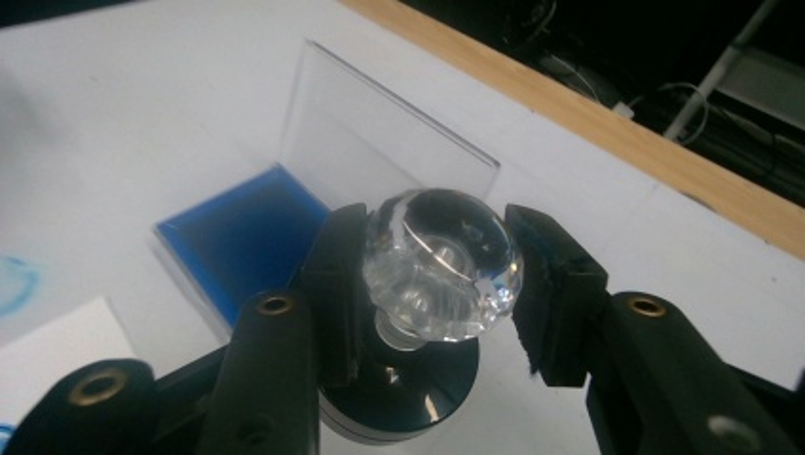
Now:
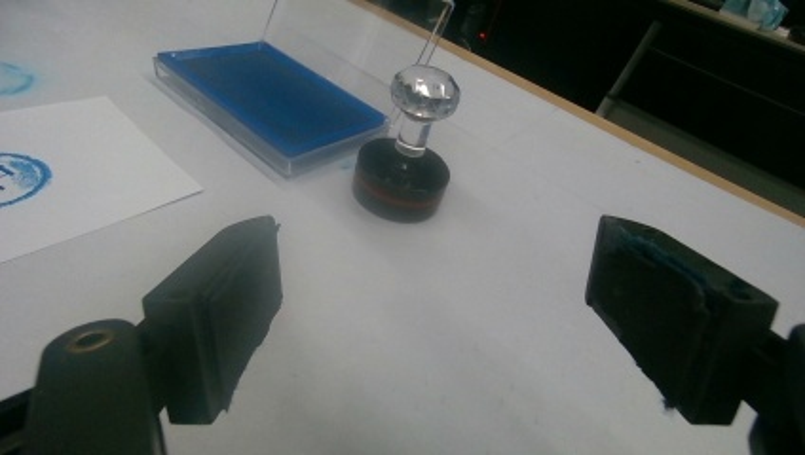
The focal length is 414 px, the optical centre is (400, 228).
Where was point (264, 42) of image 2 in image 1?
[280, 166]
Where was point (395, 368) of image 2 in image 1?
out of view
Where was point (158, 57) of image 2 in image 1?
[157, 230]
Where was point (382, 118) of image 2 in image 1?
hidden
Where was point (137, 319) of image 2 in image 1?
out of view
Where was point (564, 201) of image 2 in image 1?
hidden
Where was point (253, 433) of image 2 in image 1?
out of view
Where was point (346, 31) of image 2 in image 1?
[366, 171]
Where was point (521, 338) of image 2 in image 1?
out of view
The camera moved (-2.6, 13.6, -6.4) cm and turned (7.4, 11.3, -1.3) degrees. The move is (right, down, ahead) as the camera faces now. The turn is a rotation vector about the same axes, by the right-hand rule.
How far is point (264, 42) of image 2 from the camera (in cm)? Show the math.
Match in image 1: (280, 166)
Lens distortion: small
With the camera's turn undone = (280, 166) rotated by (-7.4, -11.3, 1.3) degrees = (188, 213)
Disparity in y = 213 − 42 = 171 px
Pixels from centre = 213 − 228 = -15 px
Depth = (focal length × move down − pixels from centre × move ahead) ÷ disparity = (414 × 13.6 − (-15) × (-6.4)) ÷ 171 = (5630.4 − 96) ÷ 171 = 5534.4 ÷ 171 = 32.4 cm
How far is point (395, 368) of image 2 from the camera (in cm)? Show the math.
Match in image 1: out of view, so can't triangulate
Depth ≈ 16.1 cm
